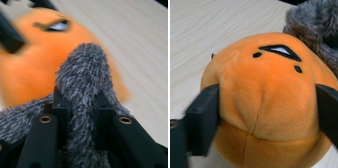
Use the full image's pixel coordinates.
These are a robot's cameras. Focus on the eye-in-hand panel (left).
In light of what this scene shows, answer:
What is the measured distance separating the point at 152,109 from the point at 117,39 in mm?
161

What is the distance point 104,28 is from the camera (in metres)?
0.344

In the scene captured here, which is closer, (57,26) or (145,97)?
(57,26)

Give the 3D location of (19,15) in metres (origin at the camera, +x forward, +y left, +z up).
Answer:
(0.298, 0.134, 0.142)

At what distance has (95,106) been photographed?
79mm

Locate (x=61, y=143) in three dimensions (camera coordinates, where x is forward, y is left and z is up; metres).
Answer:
(0.076, 0.011, -0.030)

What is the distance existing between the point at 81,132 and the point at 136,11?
442 mm

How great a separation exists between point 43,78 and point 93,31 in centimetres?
24.7

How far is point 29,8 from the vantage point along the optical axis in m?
0.322

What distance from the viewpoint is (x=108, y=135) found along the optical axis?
7.3 centimetres

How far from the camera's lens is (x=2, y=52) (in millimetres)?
130

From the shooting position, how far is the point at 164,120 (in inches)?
9.31

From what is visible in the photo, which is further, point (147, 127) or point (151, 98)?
point (151, 98)

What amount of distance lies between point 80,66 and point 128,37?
28.9 centimetres

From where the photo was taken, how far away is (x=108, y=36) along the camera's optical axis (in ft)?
1.084

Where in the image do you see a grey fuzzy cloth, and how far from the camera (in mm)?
[80,80], 85 mm

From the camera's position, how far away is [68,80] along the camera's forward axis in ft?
0.282

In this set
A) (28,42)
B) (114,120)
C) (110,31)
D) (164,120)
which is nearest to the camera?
(114,120)
